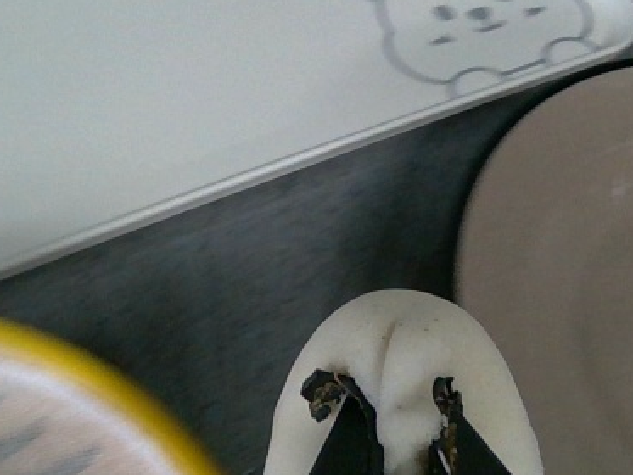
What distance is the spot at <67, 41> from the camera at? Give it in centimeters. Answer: 29 cm
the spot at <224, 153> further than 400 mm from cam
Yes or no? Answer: no
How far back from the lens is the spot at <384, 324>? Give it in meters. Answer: 0.10 m
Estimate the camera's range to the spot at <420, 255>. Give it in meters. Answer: 0.26 m
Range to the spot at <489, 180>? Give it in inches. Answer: 9 in
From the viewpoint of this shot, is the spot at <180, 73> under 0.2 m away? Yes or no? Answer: no
